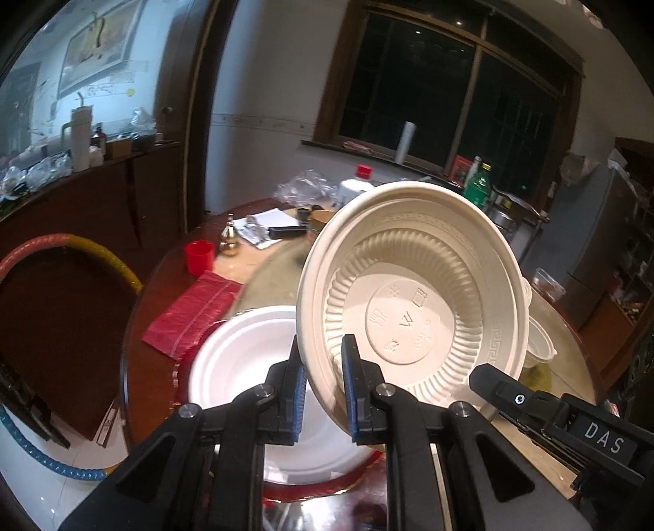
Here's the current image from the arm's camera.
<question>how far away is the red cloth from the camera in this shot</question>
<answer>The estimated depth of the red cloth from the camera is 0.313 meters.</answer>
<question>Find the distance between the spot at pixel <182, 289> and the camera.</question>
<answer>The spot at pixel <182, 289> has a depth from the camera of 0.368 meters.</answer>
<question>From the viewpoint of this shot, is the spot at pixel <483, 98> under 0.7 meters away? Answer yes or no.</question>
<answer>No</answer>
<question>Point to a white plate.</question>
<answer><245, 368></answer>
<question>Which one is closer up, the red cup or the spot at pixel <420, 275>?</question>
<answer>Comparing the red cup and the spot at pixel <420, 275>, the smaller distance from the camera belongs to the spot at pixel <420, 275>.</answer>
